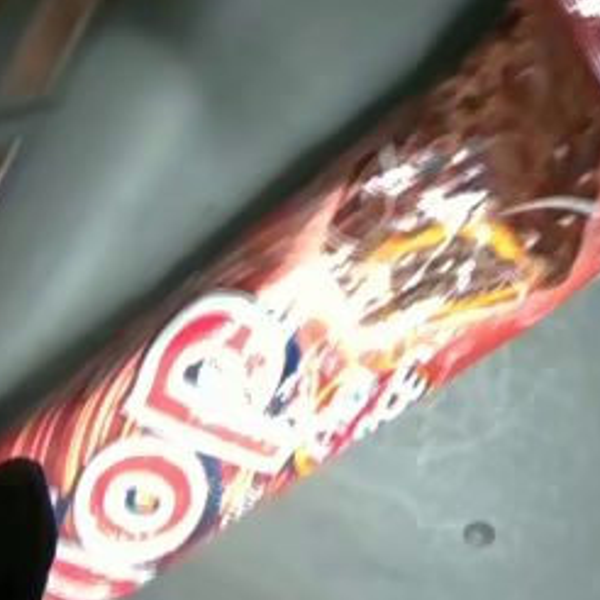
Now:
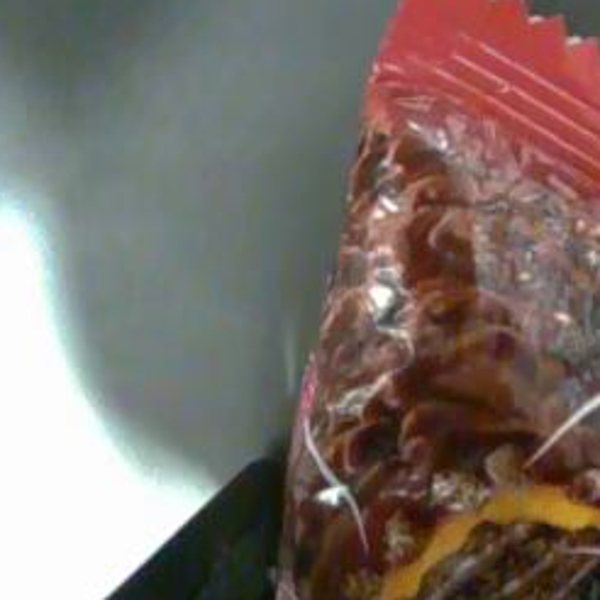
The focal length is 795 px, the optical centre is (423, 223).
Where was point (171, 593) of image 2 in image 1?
on the gripper
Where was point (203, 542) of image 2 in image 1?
on the gripper
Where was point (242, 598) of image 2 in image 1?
on the gripper
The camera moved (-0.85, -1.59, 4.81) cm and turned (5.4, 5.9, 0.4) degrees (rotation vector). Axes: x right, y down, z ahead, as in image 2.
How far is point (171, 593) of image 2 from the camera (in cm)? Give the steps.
In image 1: it moves with the camera, so can't triangulate
Depth: about 6.3 cm
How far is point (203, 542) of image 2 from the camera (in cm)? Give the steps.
In image 1: it moves with the camera, so can't triangulate
Depth: about 7.2 cm
